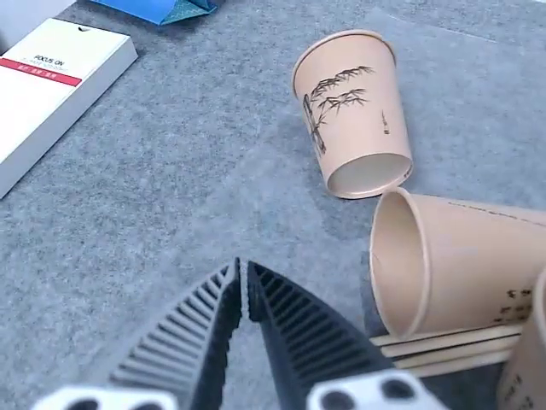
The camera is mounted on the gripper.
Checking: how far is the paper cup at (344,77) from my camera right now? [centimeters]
23.3
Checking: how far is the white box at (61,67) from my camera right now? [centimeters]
32.9
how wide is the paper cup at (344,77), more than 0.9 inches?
yes
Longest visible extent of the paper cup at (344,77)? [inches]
4.1
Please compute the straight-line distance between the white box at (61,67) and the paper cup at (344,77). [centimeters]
24.5
